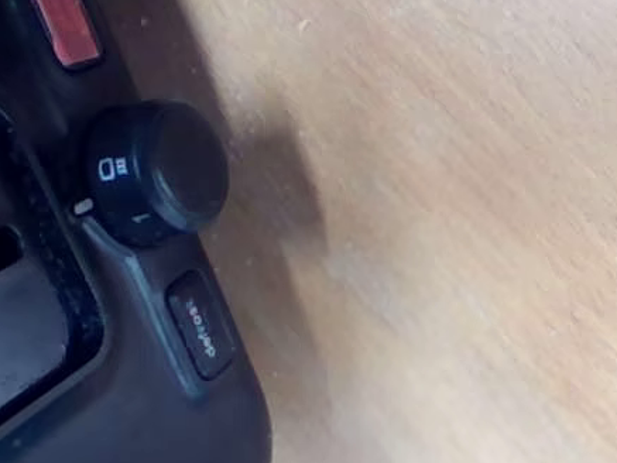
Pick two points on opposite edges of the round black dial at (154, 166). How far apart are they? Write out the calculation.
True span ≈ 3.6 cm
Edges: (142, 102), (168, 239)
Span in pixels = √((168 − 142)² + (239 − 102)²) = 139 px
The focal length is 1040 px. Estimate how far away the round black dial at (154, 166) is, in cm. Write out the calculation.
Distance from the camera = focal length × true span ÷ span in pixels = 1040 × 3.6 ÷ 139 = 26.9 cm
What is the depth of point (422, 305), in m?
0.33
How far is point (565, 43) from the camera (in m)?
0.27
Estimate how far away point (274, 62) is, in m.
0.31
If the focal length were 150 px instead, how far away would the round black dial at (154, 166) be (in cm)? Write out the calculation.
Distance from the camera = focal length × true span ÷ span in pixels = 150 × 3.6 ÷ 139 = 3.9 cm
